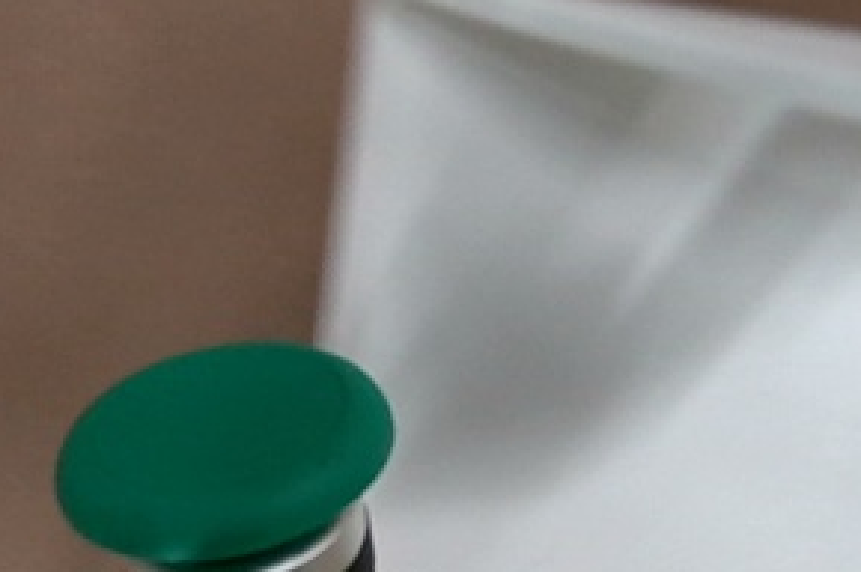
Operator: how far away is the green button from the camera in this shot
[centimetres]
Robot: 13.5 cm.
Operator: For my lab report, what is the width of the green button, in centimetres?
Robot: 4.0 cm.
